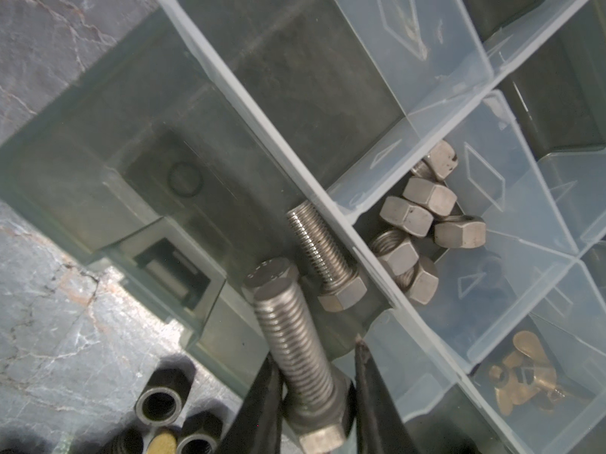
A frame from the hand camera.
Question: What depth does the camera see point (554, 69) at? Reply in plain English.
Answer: The range from the camera to point (554, 69) is 0.130 m.

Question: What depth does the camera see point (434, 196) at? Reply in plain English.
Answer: The range from the camera to point (434, 196) is 0.116 m.

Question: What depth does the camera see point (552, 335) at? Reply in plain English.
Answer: The range from the camera to point (552, 335) is 0.146 m.

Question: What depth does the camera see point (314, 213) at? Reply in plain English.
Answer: The range from the camera to point (314, 213) is 0.119 m.

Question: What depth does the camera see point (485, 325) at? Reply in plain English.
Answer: The range from the camera to point (485, 325) is 0.103 m.

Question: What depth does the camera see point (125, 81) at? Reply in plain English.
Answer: The range from the camera to point (125, 81) is 0.112 m.

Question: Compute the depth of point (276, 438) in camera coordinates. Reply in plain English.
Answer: In camera coordinates, point (276, 438) has a depth of 0.073 m.

